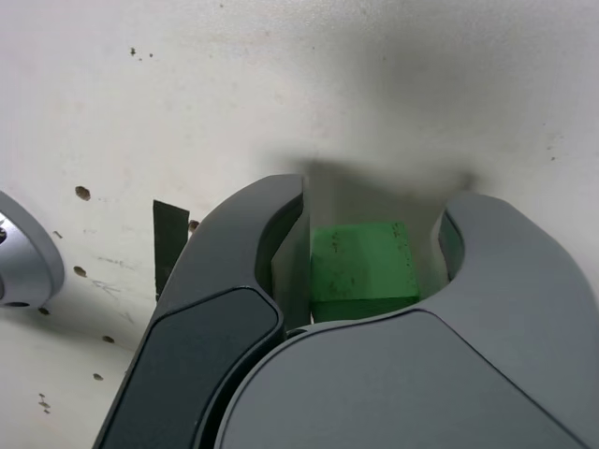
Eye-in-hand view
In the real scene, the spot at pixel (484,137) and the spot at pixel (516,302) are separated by 9 cm, point to point.
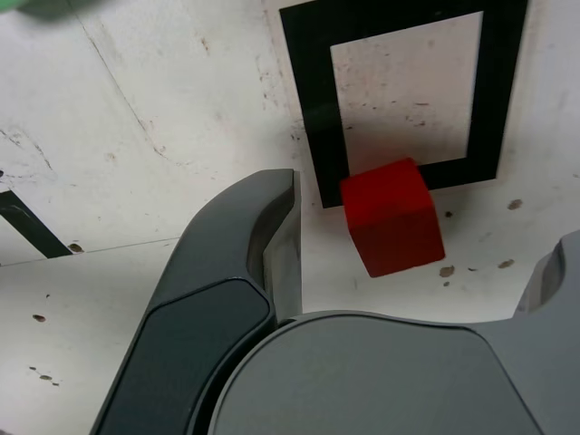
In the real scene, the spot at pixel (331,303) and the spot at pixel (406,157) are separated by 13 cm, point to point.
